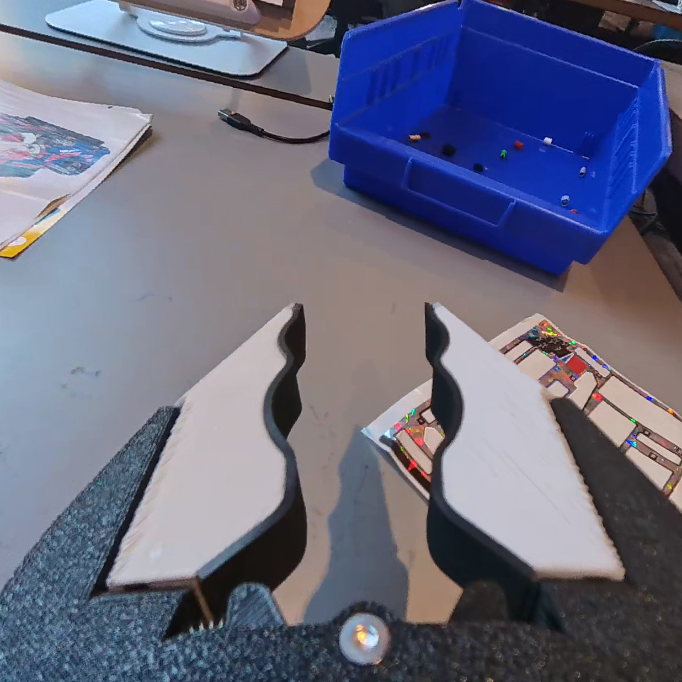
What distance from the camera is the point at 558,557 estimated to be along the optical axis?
6.2cm

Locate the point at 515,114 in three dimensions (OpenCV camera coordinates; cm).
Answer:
(20.3, -25.8, 50.6)

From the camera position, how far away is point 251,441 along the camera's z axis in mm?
85

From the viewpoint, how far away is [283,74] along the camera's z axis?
0.517 meters

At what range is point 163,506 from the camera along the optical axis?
7.3cm

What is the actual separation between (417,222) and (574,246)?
116 mm

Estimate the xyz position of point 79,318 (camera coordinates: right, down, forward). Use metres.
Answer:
(-0.131, -0.010, 0.235)

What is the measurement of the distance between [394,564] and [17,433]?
16.1 cm

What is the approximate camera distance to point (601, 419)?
0.774 ft

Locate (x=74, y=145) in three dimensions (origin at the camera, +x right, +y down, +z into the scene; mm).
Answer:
(-191, -141, 342)

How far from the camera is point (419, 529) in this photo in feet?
0.600

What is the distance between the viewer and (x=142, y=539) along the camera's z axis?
68 millimetres

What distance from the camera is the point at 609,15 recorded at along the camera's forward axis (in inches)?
68.86

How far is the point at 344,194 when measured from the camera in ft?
1.183
